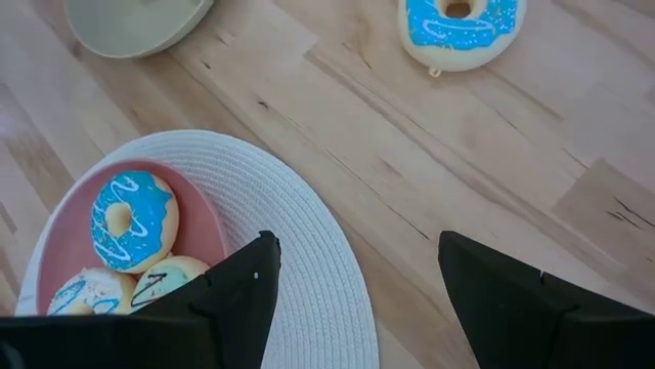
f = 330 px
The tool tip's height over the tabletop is 0.135 m.
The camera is 0.244 m above the tabletop.
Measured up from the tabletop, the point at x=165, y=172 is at 0.029 m.
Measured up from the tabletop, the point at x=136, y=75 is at 0.000 m.
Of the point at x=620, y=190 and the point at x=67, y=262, the point at x=620, y=190 is lower.
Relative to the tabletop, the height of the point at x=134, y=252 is 0.041 m.
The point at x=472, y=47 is 0.027 m above the tabletop.
